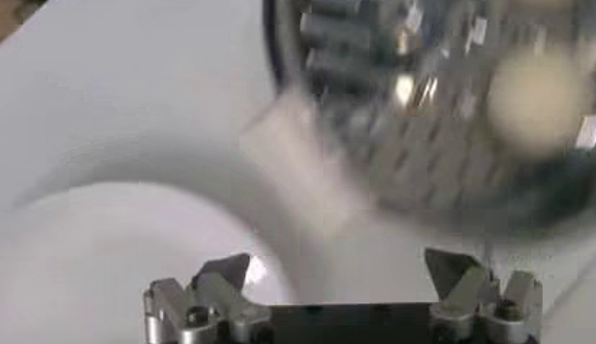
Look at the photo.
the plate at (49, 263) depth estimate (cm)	44.4
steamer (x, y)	(323, 44)
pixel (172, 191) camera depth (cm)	43.8
